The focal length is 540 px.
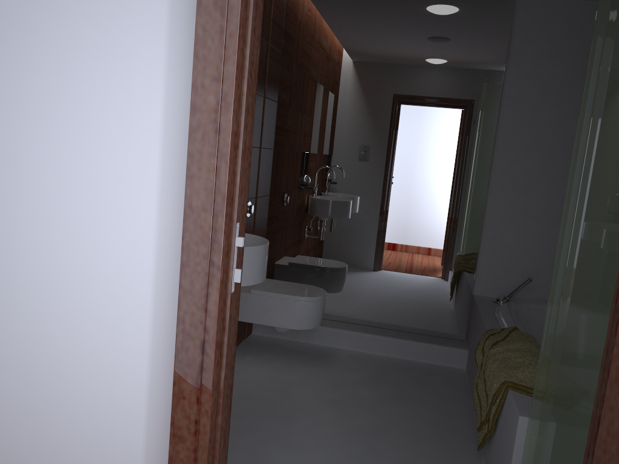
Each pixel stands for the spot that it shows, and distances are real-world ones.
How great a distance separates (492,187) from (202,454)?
9.37ft

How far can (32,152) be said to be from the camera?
1102mm

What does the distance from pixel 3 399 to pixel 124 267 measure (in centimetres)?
44

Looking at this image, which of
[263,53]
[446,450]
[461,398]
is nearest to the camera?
[446,450]

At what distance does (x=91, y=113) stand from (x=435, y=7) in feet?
9.37

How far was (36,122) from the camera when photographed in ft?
3.58

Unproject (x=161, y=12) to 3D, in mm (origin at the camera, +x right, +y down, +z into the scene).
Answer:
(-278, -412, 1008)

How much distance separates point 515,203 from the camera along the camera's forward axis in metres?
3.43

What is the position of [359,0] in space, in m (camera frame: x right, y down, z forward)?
(0.32, -1.49, 3.45)

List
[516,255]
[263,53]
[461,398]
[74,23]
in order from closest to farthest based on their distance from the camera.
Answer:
[74,23] → [461,398] → [263,53] → [516,255]

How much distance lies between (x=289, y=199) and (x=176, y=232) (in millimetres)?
2663

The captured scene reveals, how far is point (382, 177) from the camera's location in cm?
356

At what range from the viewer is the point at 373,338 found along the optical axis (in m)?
3.54

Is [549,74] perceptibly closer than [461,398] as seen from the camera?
No

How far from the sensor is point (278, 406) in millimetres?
2693

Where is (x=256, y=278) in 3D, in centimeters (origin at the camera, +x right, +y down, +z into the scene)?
(-22, 19, 225)

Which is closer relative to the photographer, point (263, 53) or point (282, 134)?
point (263, 53)

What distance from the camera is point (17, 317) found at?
1159 millimetres

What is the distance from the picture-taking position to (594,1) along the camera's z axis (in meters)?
3.19

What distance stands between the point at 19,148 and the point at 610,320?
119 cm

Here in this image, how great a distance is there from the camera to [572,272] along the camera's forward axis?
5.40 ft

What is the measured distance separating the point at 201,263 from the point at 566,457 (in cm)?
118
